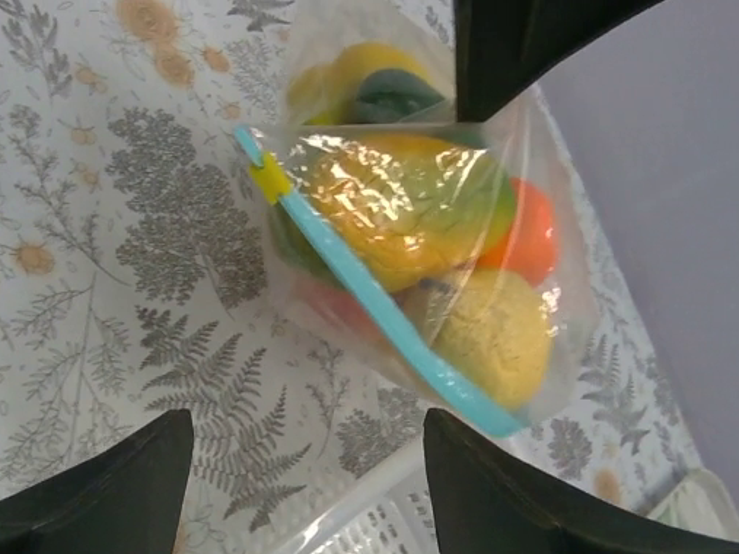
- how far ahead along the gripper direction is the yellow slider at 267,177
No need to be exact.
- 3 in.
- For this frame, decide whether the end effector is aligned with the yellow slider at 267,177 to within 2 in. Yes or no?
- Yes.
